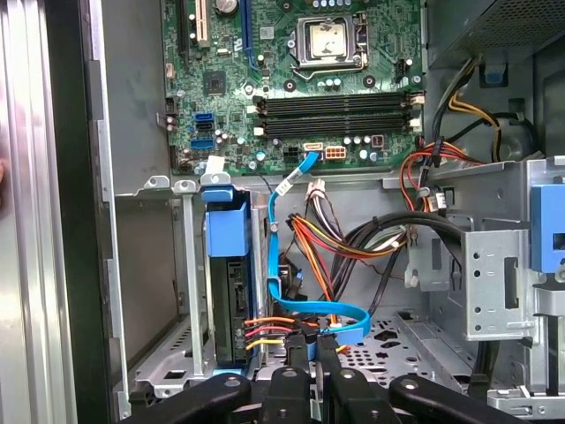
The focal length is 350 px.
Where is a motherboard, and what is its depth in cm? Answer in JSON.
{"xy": [274, 81], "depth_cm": 33.7}
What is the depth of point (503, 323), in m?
0.192
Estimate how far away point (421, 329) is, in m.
0.323
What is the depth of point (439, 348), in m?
0.279
